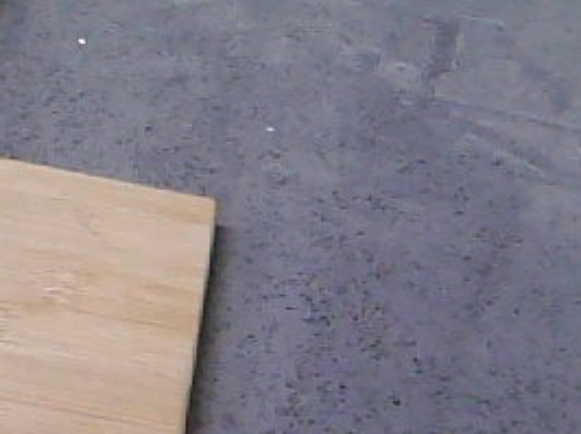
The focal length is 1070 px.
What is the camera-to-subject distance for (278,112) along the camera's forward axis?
1.828 ft

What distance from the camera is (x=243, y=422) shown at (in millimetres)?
378

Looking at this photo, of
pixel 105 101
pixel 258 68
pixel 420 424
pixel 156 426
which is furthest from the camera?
pixel 258 68

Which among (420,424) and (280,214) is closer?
(420,424)

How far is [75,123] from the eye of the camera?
0.51 m

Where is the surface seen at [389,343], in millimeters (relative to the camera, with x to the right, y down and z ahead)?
(39, 50, 429)

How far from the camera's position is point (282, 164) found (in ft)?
1.70

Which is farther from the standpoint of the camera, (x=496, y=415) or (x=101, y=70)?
(x=101, y=70)

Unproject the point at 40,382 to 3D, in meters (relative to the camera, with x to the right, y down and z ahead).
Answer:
(-0.083, 0.055, 0.352)

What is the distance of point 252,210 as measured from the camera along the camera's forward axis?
0.48 meters

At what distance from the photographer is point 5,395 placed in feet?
1.13

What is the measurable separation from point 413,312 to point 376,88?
0.614ft

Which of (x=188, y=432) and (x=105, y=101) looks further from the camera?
(x=105, y=101)

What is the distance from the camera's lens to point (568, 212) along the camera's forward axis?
1.757 feet

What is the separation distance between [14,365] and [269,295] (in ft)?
0.39

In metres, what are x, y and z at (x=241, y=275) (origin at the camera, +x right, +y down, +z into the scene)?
(-0.020, 0.024, 0.444)

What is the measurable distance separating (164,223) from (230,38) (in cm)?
20.9

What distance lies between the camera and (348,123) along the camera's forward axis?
56.3 centimetres

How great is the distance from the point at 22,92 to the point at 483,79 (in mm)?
266

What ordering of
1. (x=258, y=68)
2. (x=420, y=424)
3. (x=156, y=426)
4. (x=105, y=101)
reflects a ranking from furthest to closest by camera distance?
(x=258, y=68)
(x=105, y=101)
(x=420, y=424)
(x=156, y=426)

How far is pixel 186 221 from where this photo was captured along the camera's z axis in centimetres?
43.7

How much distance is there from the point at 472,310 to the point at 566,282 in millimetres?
55

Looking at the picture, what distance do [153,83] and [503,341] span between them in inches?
8.89
